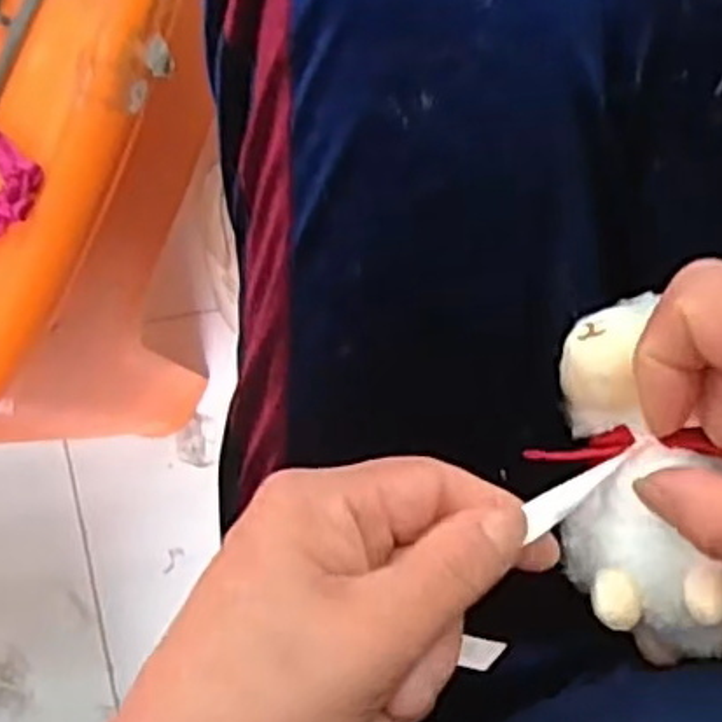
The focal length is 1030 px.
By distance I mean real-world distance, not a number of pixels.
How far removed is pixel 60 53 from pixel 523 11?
0.224 meters

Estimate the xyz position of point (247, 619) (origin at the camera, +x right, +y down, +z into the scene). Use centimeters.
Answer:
(-2.9, 6.7, 26.2)

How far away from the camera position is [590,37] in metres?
0.310

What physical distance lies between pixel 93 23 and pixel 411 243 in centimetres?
20.6

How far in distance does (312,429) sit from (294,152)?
8.4 centimetres

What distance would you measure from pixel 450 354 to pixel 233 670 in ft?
0.371

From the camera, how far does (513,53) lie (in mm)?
299

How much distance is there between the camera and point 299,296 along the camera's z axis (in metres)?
0.316

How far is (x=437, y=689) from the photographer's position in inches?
11.04

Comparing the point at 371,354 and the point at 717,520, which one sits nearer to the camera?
the point at 717,520

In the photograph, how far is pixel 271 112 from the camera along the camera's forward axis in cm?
32.2

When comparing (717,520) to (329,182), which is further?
(329,182)

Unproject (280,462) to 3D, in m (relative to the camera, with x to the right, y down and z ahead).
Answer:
(-0.026, 0.033, 0.334)

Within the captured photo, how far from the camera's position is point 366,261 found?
307 mm

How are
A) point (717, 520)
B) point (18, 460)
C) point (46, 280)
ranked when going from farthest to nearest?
point (18, 460), point (46, 280), point (717, 520)

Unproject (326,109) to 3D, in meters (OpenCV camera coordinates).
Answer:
(-0.010, -0.073, 0.306)

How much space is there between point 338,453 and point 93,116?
0.209 meters

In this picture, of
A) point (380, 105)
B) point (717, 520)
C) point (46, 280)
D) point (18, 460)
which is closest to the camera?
point (717, 520)

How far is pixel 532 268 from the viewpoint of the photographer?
0.312m

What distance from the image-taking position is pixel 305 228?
1.030ft

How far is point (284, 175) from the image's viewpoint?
1.050ft

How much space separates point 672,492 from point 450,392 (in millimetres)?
72
